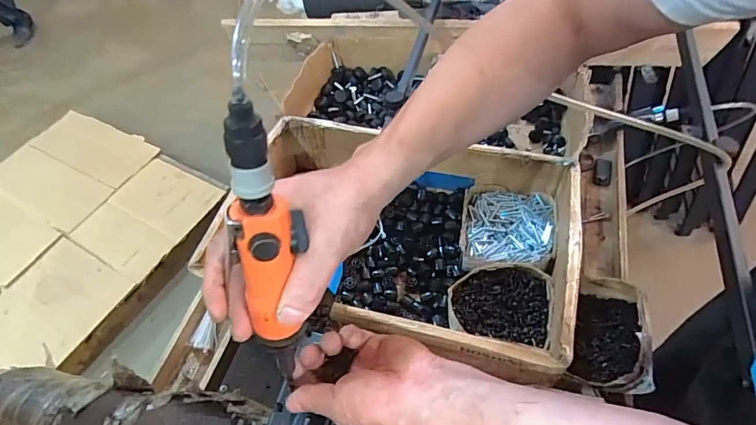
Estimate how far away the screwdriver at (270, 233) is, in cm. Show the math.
Edges: (259, 116), (281, 371)
Real size across the view ~ 17.6 cm
Size in the image = sqrt((281 - 259)**2 + (371 - 116)**2) = 256 px
Focal length ~ 450 px
Depth = focal length * real size / size in the image = 450 * 17.6 / 256 = 30.9 cm
